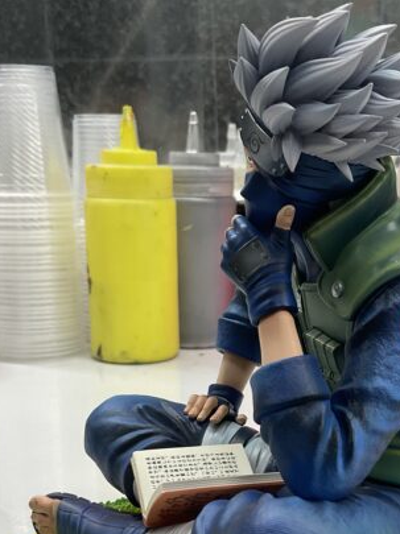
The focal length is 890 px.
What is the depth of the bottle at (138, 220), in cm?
73.6
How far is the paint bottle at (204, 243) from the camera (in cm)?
79.2
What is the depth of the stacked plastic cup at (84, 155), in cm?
80.8
